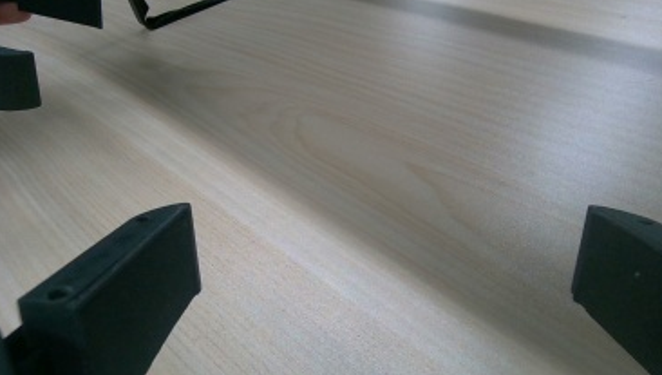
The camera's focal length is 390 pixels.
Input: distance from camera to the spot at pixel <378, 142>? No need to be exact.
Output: 215 mm
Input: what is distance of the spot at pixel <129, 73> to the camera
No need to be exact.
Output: 302 mm
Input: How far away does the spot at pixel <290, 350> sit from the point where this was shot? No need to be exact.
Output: 139 mm
